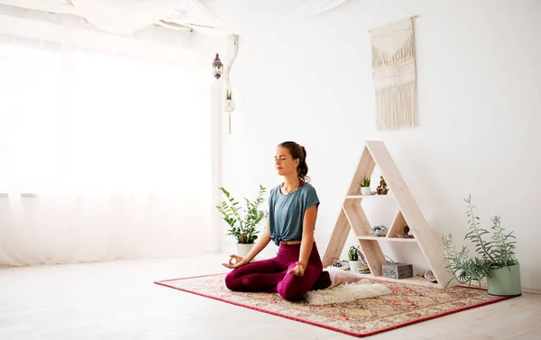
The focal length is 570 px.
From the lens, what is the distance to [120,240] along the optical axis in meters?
5.60

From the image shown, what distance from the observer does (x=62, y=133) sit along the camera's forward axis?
17.5 ft

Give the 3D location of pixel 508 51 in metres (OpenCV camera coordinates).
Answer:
(1.52, -0.75, 3.63)

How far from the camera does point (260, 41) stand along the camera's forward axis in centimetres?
569

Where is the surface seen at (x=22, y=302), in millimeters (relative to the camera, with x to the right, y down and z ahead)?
(-1430, 766, 3297)

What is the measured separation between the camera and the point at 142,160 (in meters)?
5.80

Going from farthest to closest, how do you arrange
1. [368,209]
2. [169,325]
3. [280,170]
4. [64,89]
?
[64,89] > [368,209] > [280,170] > [169,325]

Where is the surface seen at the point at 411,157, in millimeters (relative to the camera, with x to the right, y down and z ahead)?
(1039, -93, 4203)

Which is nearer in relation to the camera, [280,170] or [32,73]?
[280,170]

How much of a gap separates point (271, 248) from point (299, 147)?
6.87 ft

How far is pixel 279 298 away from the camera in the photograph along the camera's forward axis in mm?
3248

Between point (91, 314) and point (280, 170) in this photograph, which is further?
point (280, 170)

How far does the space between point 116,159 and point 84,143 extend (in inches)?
13.8

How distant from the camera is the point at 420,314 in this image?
279cm

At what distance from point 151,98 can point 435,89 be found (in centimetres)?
302

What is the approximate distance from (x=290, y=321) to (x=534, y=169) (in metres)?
1.85

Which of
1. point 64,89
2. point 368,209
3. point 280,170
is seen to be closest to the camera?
point 280,170

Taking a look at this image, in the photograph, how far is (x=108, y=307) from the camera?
10.2ft

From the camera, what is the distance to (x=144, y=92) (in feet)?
19.2

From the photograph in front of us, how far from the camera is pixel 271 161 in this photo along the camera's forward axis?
550 centimetres

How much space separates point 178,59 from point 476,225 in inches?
145

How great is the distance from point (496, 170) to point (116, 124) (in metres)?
3.60

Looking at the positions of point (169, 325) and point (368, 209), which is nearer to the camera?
point (169, 325)
